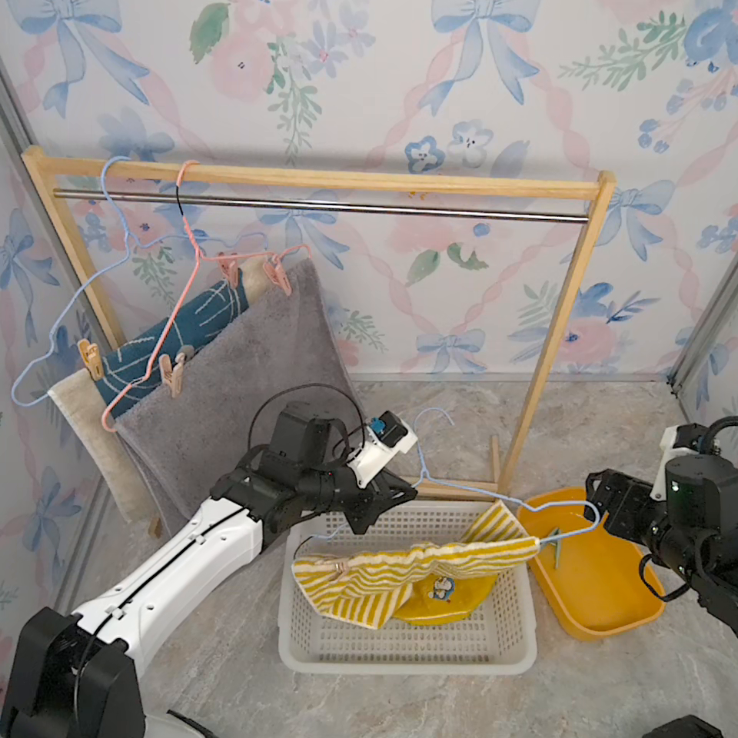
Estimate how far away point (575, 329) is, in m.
1.185
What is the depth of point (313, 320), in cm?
91.4
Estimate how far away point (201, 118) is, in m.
0.865
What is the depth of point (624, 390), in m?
1.218
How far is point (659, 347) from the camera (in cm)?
121.4
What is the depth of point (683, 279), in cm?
108.4
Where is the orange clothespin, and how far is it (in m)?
(90, 353), 0.666 m
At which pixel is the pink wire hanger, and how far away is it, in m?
(150, 375), 0.655 m
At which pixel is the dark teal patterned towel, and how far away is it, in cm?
(129, 367), 73.1 cm
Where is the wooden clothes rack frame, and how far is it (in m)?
(41, 165), 0.603 m
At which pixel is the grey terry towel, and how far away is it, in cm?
(282, 353), 85.0 cm
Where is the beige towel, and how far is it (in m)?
(81, 401), 0.713 m
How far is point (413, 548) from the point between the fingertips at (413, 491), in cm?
8.4
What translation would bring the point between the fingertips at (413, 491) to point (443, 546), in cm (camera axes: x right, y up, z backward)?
3.4, -6.2, 6.3
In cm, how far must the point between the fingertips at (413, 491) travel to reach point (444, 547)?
9.6
